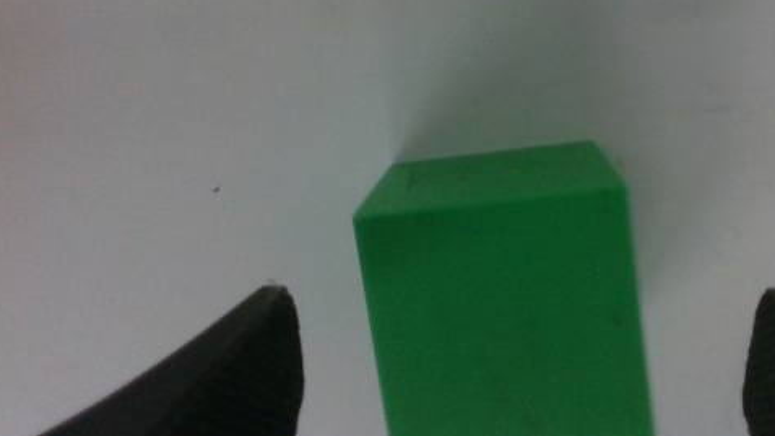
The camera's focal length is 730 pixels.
EE-frame delta to the green cube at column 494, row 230	left 0.5 cm / up 1.3 cm / forward 1.6 cm
